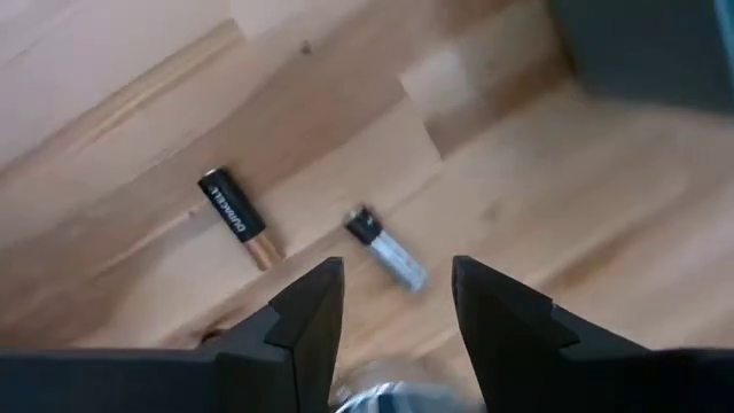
depth from camera for the spot at (48,140)
[centimeters] No need to be exact. Answer in a sentence. -> The range from the camera to the spot at (48,140) is 16 centimetres.
In this picture, how far from the camera is the spot at (697,318) in centimeters? No need to be exact. Answer in a sentence. -> The spot at (697,318) appears at a camera distance of 24 centimetres.
Along the viewing direction, how far away is the spot at (208,192) in centimeters? No need to be exact. Answer in a sentence. -> From where the picture was taken, the spot at (208,192) is about 16 centimetres away.
Could you estimate how far the spot at (494,148) is from the camera in centimeters? No need to be exact. Answer in a sentence. -> The depth of the spot at (494,148) is 19 centimetres.
So how far is the spot at (697,318) from the spot at (543,46) in centimeters? No need to be exact. Answer in a sentence. -> As the crow flies, the spot at (697,318) to the spot at (543,46) is 21 centimetres.
